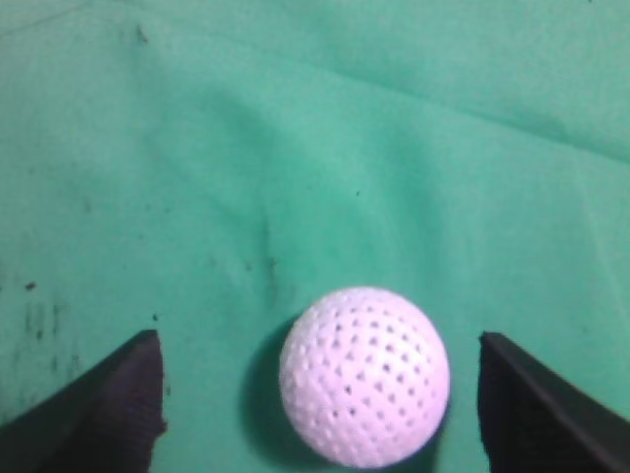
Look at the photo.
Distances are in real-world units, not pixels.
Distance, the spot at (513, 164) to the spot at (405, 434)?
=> approx 3.2 in
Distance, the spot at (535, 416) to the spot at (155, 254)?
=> approx 4.0 in
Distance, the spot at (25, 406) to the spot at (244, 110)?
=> approx 4.0 in
